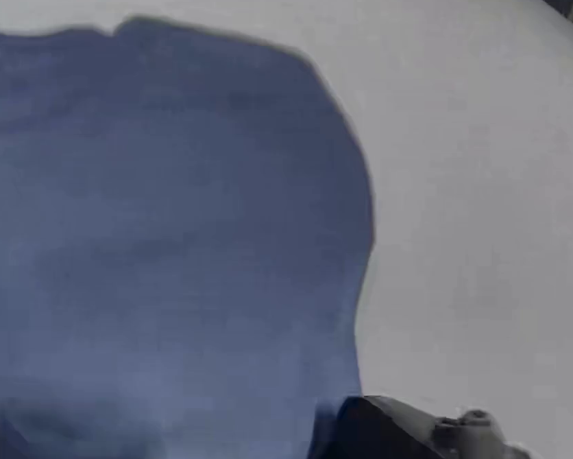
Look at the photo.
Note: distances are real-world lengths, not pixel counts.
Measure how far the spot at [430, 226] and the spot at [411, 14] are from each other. 28.0 centimeters
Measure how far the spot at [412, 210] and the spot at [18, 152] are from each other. 18.0 centimeters
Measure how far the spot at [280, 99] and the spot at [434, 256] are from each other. 10.3 centimeters
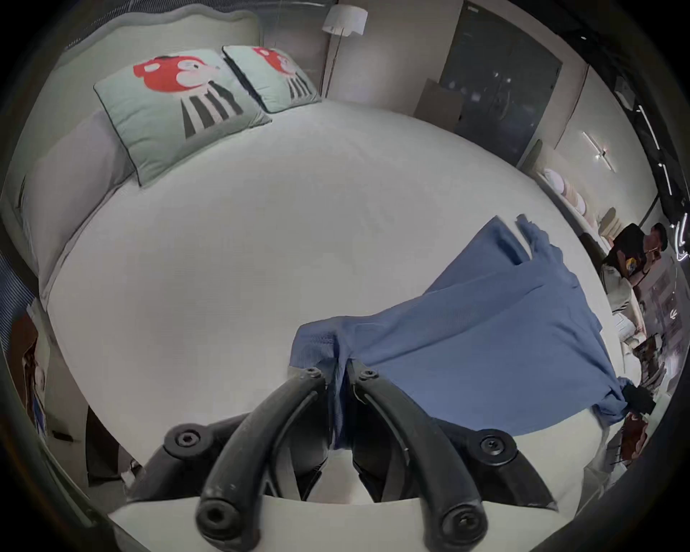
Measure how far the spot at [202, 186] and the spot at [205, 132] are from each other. 19.1 centimeters
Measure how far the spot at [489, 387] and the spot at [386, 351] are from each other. 11.7 centimeters
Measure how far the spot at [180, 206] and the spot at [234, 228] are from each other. 12.1 centimeters
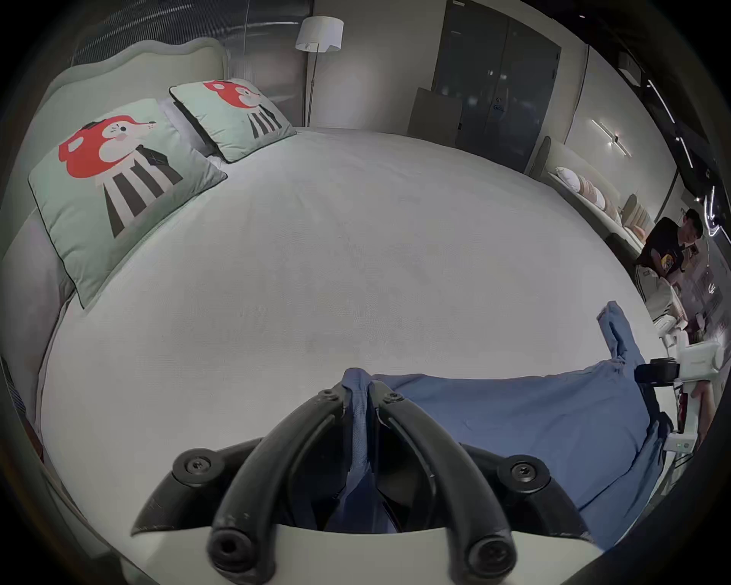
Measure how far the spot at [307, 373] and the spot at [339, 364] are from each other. 2.8 centimeters
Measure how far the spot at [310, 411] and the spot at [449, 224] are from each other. 34.0 centimeters
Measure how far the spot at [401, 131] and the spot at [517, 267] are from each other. 242.5 centimeters
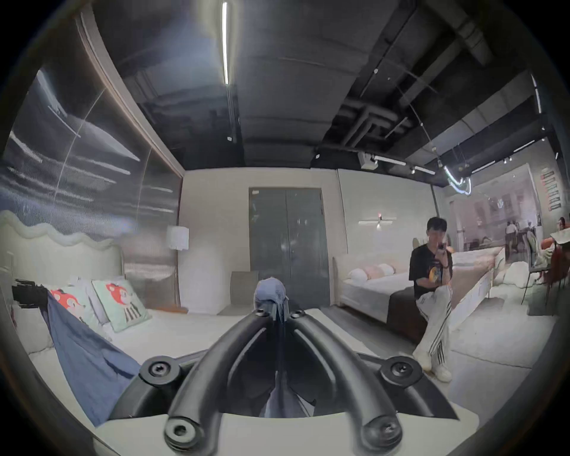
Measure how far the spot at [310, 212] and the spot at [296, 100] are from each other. 202.7 centimeters
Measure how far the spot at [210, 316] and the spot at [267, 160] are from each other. 276.6 centimeters
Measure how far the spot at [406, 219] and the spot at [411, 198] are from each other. 71.8 centimeters
